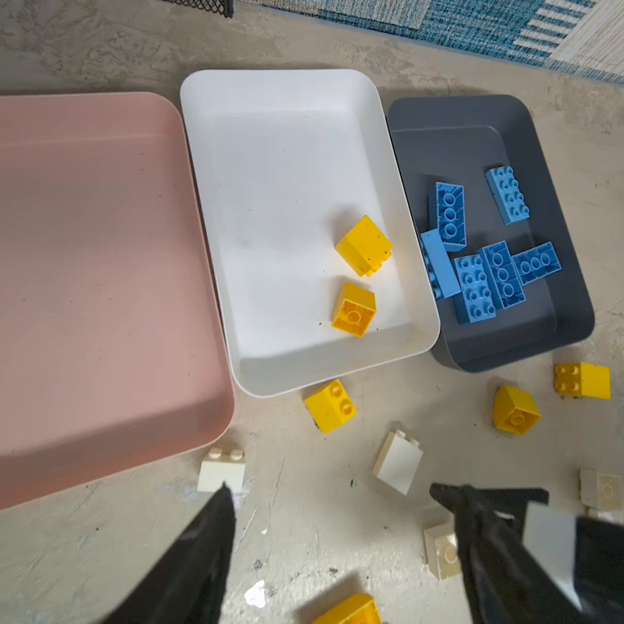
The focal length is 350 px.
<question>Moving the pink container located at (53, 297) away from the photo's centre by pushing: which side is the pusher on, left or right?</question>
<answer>Right.</answer>
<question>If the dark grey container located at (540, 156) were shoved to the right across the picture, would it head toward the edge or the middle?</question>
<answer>The edge.</answer>
